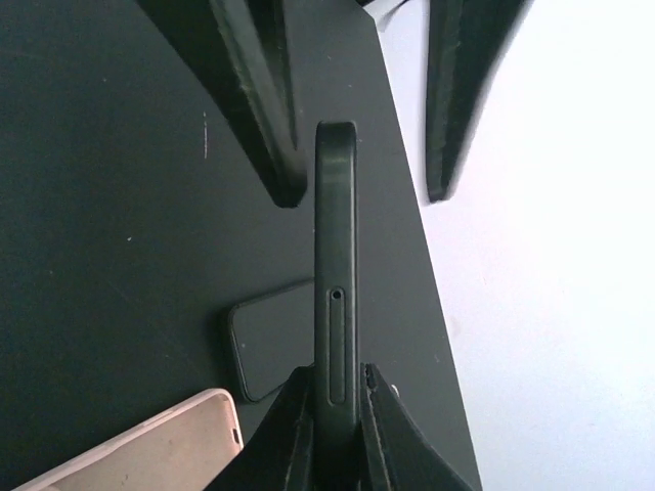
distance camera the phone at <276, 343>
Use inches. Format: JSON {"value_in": 12.7}
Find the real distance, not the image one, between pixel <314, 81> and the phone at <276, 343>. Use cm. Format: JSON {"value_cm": 33.7}
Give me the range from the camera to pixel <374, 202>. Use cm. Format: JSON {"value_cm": 57.0}
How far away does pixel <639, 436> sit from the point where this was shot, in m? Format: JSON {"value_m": 0.576}
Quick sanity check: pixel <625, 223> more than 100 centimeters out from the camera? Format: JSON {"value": false}
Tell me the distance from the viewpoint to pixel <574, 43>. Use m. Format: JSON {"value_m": 0.595}
